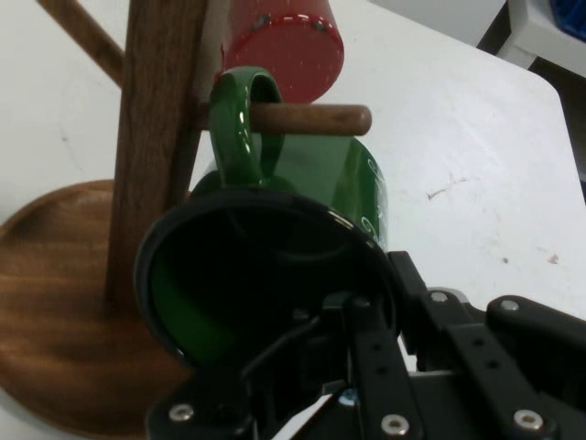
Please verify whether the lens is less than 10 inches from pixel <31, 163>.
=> No
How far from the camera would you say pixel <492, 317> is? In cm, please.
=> Pixel <492, 317> sits about 14.5 centimetres away.
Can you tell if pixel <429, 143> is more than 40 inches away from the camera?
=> No
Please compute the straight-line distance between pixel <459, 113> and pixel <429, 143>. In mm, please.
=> Around 73 millimetres, point to point.
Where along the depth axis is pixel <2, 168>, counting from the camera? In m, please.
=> 0.326 metres.
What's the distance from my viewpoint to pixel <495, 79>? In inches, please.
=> 24.3 inches or so.
